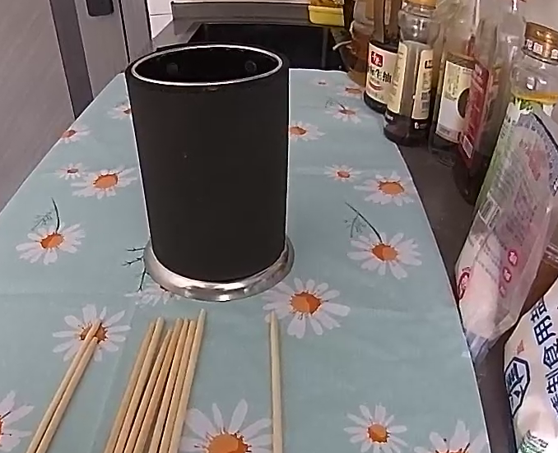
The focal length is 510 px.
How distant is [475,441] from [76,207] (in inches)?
15.81

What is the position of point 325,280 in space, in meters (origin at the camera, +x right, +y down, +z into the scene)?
(0.036, 0.041, 0.390)

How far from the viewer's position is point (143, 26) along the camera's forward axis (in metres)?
1.263

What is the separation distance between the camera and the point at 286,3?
119.7cm

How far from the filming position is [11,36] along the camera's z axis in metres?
1.260

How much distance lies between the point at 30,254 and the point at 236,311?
0.645ft

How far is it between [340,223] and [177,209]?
170 mm

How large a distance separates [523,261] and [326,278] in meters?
0.157

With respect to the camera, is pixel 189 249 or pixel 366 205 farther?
pixel 366 205

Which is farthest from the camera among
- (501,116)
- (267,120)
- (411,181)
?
(411,181)

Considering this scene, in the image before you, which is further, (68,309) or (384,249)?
(384,249)

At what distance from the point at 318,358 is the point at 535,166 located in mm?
193

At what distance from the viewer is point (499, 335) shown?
326 mm

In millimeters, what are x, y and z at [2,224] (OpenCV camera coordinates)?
(-268, -13, 449)

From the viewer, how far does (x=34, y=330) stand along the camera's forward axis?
1.093ft

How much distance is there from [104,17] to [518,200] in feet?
4.103

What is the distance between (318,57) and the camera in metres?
1.207

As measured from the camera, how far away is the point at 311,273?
0.396m

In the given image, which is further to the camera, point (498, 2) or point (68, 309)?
point (498, 2)

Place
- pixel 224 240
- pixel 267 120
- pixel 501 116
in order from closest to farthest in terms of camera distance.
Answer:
1. pixel 267 120
2. pixel 224 240
3. pixel 501 116

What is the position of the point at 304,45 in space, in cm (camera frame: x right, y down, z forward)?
(7.9, -44.7, 119.1)

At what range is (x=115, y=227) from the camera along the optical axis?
43.9cm

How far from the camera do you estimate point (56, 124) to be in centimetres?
143.7
